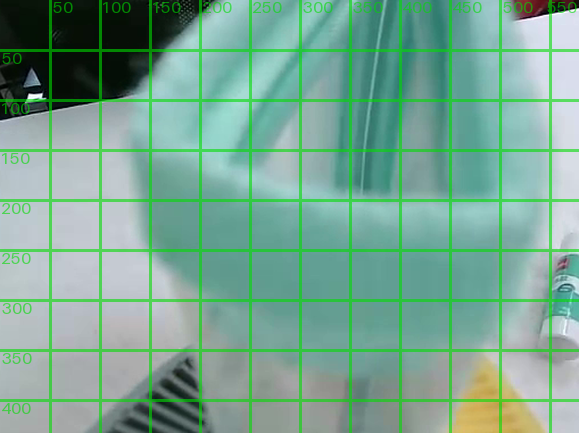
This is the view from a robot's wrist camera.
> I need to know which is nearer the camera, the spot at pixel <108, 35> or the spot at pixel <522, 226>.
That would be the spot at pixel <522, 226>.
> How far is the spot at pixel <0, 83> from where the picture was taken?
Its depth is about 1411 mm.
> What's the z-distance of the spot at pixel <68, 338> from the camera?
Looks like 271 mm.
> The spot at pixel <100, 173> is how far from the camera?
About 370 mm.
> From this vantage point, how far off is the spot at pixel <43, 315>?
It's roughly 282 mm from the lens.
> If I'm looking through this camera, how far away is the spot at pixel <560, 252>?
The depth is 290 mm.
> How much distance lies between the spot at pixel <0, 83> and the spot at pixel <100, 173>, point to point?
Roughly 1271 mm in a straight line.
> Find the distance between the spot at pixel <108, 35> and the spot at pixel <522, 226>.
It's about 471 mm.
